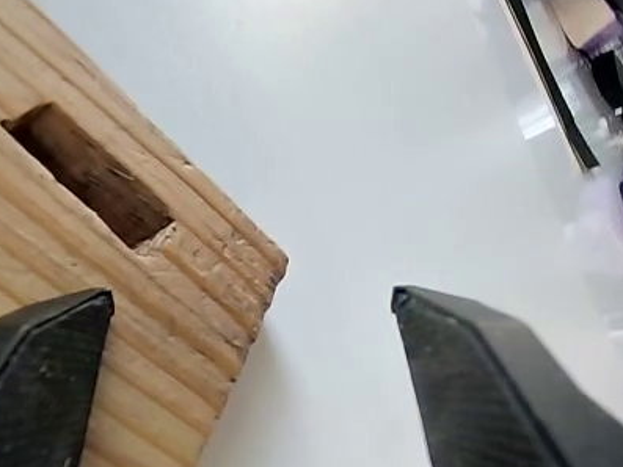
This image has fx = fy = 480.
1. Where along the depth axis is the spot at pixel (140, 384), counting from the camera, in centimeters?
Its depth is about 9.6 cm.
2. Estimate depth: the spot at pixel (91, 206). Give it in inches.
I'd say 4.6 in.
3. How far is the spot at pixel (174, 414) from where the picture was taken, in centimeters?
Depth: 9.8 cm.
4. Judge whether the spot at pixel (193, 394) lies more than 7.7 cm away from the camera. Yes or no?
yes
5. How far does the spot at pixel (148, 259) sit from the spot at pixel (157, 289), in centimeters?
Close to 0.7 cm.
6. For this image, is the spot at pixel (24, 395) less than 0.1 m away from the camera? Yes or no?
yes
